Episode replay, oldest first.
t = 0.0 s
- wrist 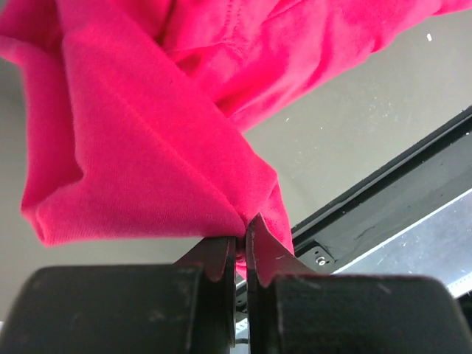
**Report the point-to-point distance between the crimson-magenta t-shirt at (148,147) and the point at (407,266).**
561 millimetres

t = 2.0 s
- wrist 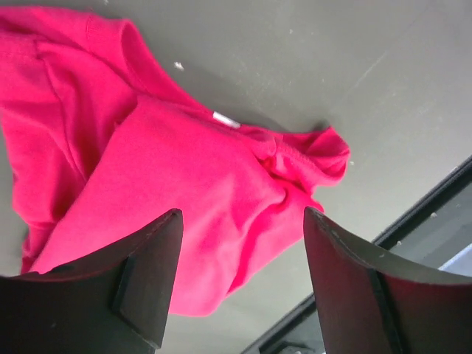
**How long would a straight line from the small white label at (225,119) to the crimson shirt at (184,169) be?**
53 millimetres

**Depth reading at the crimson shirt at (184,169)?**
185 millimetres

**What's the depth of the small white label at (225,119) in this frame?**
212 millimetres

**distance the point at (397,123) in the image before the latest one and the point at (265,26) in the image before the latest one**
198 millimetres

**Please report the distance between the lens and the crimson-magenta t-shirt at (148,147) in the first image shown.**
129 millimetres

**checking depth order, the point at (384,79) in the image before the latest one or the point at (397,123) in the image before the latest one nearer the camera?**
the point at (384,79) in the image before the latest one

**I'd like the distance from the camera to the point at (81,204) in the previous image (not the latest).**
113 millimetres

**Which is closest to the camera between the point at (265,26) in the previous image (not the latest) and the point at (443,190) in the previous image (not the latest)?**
the point at (265,26) in the previous image (not the latest)

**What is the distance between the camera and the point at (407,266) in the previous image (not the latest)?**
527 millimetres

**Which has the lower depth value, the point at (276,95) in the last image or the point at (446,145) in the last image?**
the point at (276,95) in the last image

